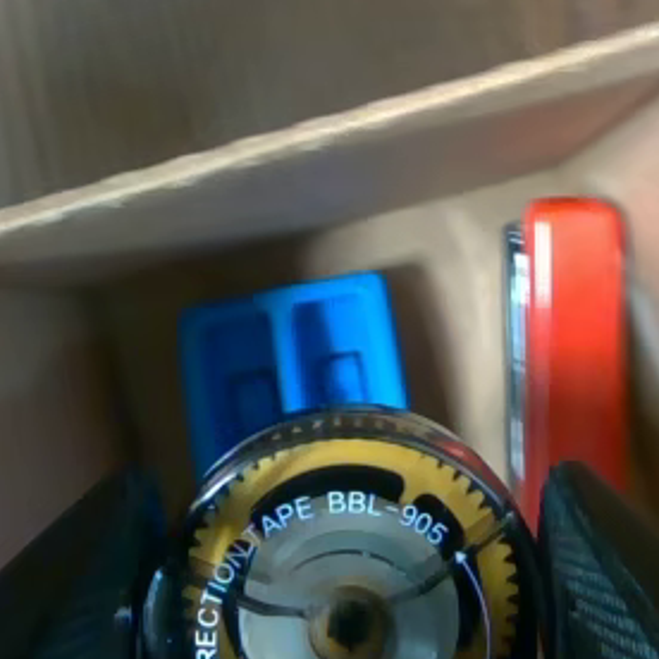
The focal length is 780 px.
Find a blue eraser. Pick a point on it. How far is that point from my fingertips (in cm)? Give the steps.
Where the fingertips would meet: pixel (358, 522), depth ≈ 9.5 cm
Blue eraser: pixel (290, 349), depth ≈ 18.8 cm
Forward = object depth - fingertip depth = 18.8 - 9.5 = 9.3 cm
Right of the fingertips ≈ -1.7 cm
Down from the fingertips ≈ -0.8 cm
Distance = √(forward² + right² + down²) = √(9.3² + (-1.7)² + (-0.8)²) = 9.5 cm
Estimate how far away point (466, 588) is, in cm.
8.1
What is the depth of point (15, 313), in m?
0.16
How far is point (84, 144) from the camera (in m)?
0.22
